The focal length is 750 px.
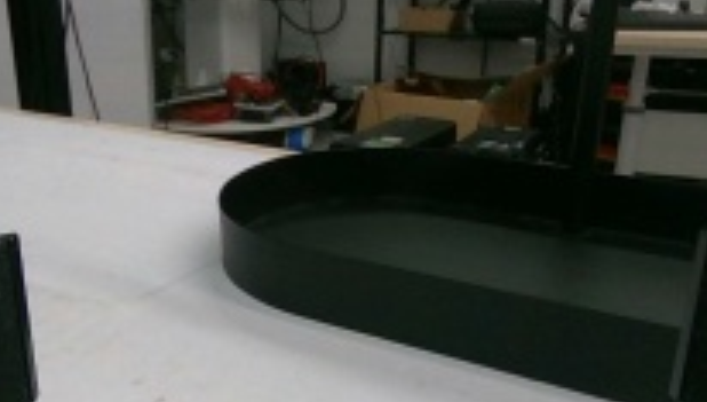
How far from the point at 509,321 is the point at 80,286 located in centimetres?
17.9

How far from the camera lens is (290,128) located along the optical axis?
3.068 meters

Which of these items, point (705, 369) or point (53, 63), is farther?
point (53, 63)

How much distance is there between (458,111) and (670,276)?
228.8 cm

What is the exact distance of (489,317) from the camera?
253mm

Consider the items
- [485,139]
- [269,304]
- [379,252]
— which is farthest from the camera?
[485,139]

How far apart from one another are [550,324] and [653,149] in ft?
5.633

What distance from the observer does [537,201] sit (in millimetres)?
393

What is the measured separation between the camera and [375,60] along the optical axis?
3.413m

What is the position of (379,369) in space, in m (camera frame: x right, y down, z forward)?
(0.008, 0.058, 0.256)

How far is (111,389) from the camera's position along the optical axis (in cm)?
23.6

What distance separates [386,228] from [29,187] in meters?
0.225

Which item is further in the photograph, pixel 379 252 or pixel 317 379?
pixel 379 252

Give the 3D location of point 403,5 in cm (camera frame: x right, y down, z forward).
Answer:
(21.6, -89.3, 351.3)

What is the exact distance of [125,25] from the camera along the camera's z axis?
247.7 cm

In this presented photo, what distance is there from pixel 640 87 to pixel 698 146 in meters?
0.194

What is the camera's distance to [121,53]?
8.158ft

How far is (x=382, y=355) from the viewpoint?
265 mm

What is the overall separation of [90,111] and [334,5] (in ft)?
4.886

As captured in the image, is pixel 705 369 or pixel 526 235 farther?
pixel 526 235

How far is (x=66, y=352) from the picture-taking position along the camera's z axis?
257mm

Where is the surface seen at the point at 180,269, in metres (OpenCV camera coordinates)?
(-0.079, 0.031, 0.332)

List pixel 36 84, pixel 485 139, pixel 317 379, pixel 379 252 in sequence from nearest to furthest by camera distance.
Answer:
pixel 317 379, pixel 379 252, pixel 36 84, pixel 485 139
